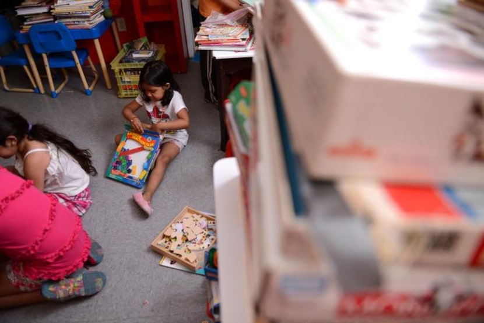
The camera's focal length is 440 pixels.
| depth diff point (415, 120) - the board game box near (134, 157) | -1.70 m |
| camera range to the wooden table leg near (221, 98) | 2.52 m |
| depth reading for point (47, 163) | 2.10 m |
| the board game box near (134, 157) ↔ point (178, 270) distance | 0.79 m |
